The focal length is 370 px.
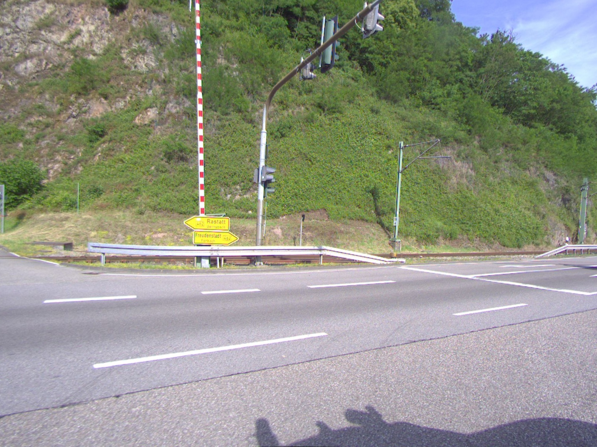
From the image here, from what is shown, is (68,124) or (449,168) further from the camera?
(449,168)

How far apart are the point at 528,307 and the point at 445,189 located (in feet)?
103

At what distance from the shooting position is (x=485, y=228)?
3313 cm

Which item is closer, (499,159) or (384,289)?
(384,289)

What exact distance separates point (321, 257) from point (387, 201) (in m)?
16.6

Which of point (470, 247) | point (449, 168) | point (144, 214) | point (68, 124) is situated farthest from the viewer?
point (449, 168)

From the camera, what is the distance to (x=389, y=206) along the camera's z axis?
30.9 meters

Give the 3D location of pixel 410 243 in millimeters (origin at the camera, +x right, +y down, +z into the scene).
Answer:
(8603, 1495, 28244)

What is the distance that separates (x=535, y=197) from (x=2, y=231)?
49.2 meters

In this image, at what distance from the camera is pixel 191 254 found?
648 inches

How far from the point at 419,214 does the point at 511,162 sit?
21487mm

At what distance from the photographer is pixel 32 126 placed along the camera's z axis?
34468 millimetres

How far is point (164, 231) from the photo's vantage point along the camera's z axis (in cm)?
2158

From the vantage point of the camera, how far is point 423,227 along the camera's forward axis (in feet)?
98.7

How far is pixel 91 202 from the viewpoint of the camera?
78.3 feet

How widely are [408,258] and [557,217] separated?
35.5 meters

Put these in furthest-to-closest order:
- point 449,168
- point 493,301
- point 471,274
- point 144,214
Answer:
point 449,168 > point 144,214 > point 471,274 > point 493,301

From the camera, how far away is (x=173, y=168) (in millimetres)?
27977

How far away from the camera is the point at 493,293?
29.2ft

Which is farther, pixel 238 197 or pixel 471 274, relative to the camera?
pixel 238 197

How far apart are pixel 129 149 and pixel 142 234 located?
12.0 meters

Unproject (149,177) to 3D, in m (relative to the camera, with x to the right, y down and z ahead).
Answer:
(-10.78, -3.18, 26.60)

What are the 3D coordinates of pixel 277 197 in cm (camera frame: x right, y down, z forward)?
(-166, -197, 2920)
